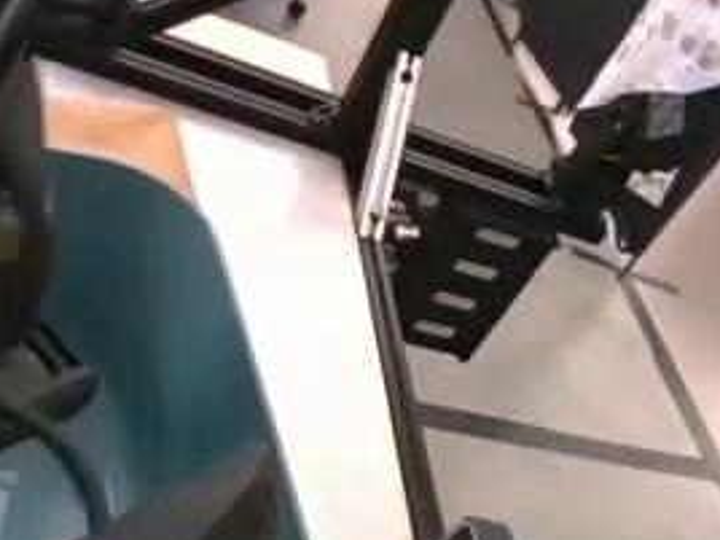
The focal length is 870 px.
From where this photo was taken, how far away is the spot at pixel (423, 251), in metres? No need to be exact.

That's 0.87m.

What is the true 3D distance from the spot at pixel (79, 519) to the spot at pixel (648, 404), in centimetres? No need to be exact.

About 223cm, straight-line.

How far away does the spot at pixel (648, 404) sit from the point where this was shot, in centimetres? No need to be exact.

That's 240cm.

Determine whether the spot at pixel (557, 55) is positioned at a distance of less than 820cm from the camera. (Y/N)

Y.

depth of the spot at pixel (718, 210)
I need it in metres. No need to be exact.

Estimated at 3.84m.

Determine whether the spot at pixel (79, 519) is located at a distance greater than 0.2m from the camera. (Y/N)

Y.

